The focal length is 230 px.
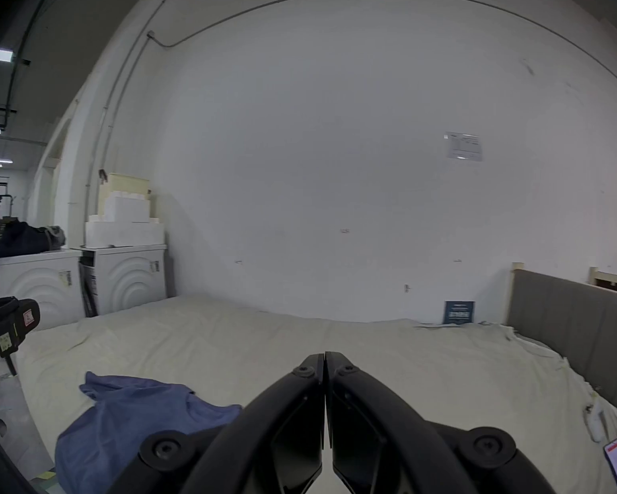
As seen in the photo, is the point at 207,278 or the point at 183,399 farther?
the point at 207,278

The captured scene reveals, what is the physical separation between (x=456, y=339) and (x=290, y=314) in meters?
0.878

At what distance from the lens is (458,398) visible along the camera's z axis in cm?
40.8

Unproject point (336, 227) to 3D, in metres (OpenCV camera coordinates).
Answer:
(0.145, -0.105, 1.174)

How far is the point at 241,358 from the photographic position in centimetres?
67.3

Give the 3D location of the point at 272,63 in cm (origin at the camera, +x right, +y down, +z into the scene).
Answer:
(-28.6, -128.9, 125.5)

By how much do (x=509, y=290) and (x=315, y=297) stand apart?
3.486 ft

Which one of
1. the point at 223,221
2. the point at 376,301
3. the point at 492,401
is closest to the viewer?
the point at 492,401

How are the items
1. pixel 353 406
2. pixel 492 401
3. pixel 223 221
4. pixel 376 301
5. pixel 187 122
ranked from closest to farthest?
pixel 353 406
pixel 492 401
pixel 376 301
pixel 223 221
pixel 187 122

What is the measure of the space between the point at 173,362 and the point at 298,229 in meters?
0.883

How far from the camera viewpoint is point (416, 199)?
1.053 m

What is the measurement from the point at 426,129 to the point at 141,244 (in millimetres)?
1864

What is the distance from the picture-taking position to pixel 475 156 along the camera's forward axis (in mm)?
946

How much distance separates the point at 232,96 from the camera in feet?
4.417

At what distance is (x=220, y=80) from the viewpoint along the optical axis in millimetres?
1381

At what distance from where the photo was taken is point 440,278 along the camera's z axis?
3.364 ft

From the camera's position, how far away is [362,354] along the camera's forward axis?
2.354 feet

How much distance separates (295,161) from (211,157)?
2.063 feet

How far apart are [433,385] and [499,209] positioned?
1006 millimetres

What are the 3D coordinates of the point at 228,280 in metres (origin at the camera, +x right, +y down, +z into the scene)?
(-0.511, 0.205, 1.378)

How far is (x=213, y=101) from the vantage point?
1.397m

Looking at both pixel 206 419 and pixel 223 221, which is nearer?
pixel 206 419

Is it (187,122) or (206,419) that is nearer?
(206,419)
